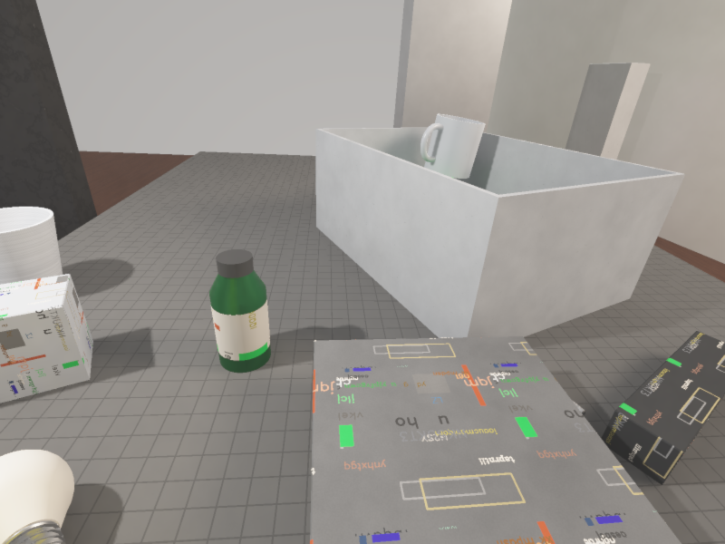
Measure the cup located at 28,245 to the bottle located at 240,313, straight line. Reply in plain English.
About 10.3 inches.
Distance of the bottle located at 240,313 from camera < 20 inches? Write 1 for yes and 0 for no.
1
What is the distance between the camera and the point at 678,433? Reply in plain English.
10.7 inches, roughly.
